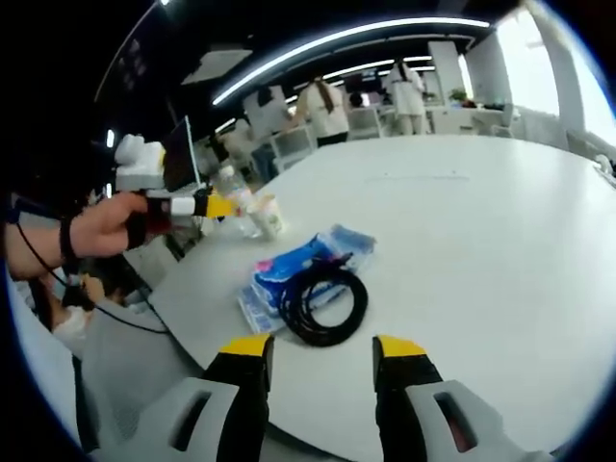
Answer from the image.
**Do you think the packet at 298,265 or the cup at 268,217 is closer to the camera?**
The packet

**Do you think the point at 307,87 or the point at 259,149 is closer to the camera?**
The point at 307,87

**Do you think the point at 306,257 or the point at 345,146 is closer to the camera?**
The point at 306,257

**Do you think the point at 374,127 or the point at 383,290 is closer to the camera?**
The point at 383,290

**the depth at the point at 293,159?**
231.9 cm

